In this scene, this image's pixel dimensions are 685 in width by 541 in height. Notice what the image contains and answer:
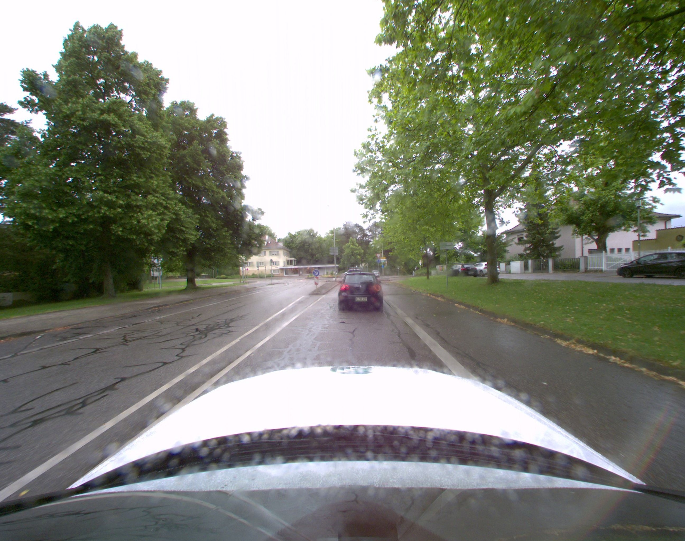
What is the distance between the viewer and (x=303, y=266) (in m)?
79.8

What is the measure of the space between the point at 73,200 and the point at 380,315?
16.5 m

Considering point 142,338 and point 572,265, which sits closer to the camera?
point 142,338

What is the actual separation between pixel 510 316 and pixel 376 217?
7.81m

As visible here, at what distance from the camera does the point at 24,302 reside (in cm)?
2054

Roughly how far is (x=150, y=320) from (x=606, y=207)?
31954mm

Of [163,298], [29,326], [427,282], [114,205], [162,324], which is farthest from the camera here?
[427,282]

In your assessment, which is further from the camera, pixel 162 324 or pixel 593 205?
pixel 593 205

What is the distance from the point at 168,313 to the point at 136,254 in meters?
13.0

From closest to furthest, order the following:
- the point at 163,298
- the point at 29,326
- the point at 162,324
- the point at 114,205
the point at 162,324 < the point at 29,326 < the point at 114,205 < the point at 163,298

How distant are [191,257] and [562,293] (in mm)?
28431

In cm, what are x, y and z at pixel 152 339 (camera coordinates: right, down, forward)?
(-483, 172, 636)

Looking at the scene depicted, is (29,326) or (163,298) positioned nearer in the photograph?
(29,326)

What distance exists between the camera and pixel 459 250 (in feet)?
140

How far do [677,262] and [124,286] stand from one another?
4566 centimetres

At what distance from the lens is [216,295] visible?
20.6m

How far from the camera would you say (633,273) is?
15890 millimetres

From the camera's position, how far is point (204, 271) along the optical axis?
24909 millimetres

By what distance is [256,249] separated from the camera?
2782 centimetres

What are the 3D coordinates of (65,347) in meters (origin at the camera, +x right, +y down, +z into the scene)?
(-6.51, 1.80, 5.92)

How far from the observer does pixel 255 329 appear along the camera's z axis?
6.66m

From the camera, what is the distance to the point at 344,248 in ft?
242

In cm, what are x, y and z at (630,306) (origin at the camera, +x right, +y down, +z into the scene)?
(770, 100, 696)
